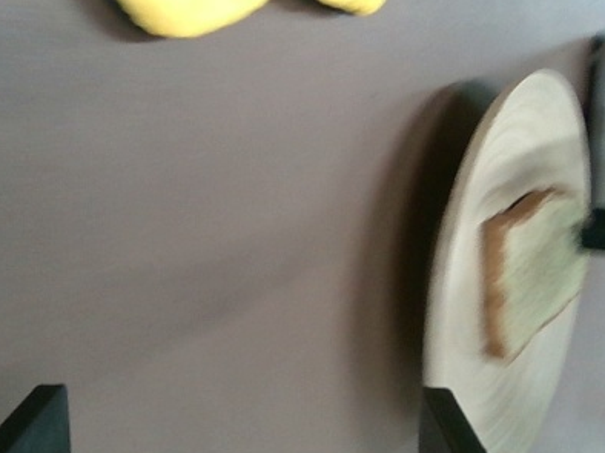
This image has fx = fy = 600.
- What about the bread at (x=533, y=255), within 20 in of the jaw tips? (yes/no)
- Yes
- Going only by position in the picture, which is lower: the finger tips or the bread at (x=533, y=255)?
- The finger tips
